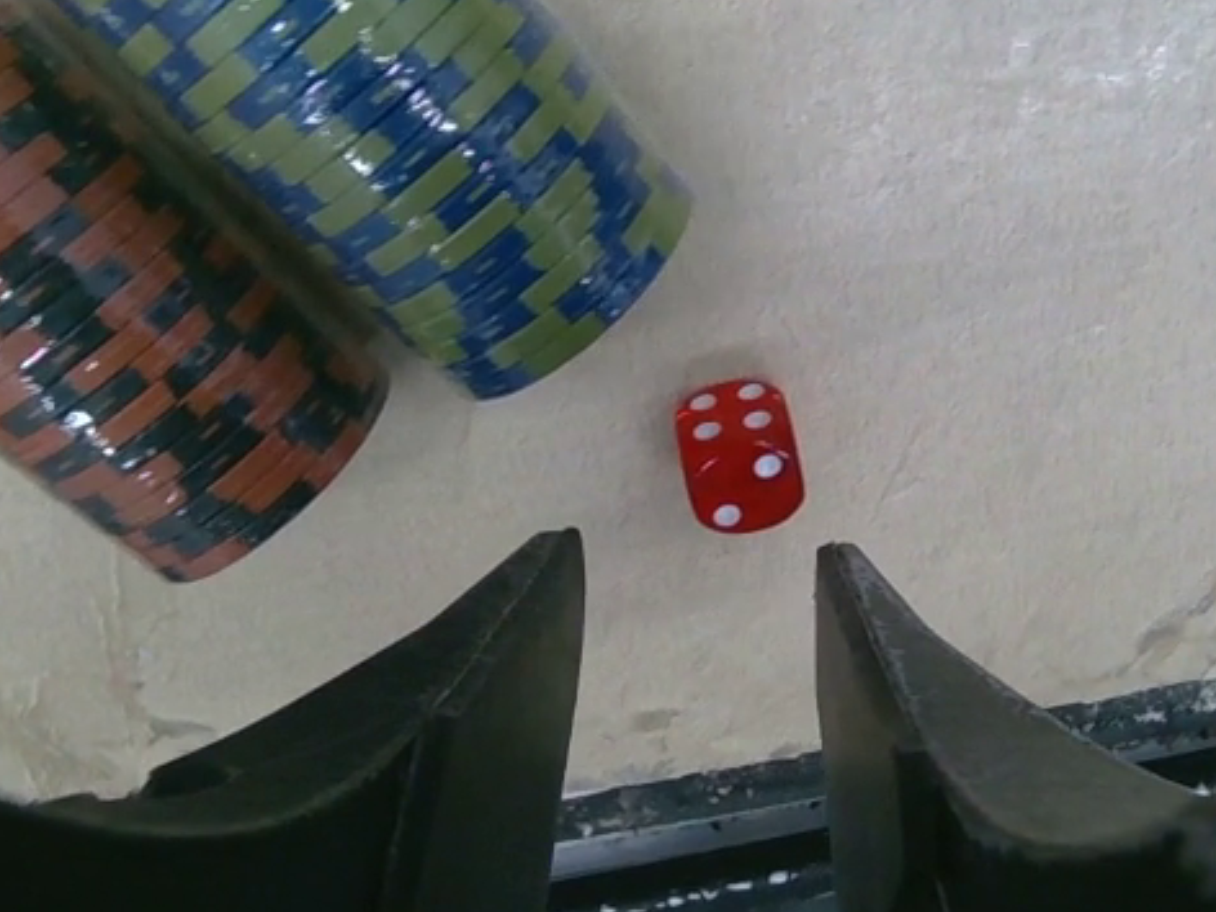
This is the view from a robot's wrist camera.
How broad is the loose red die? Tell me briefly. I'd say 1.8 cm.
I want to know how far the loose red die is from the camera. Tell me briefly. The camera is 16.5 cm from the loose red die.
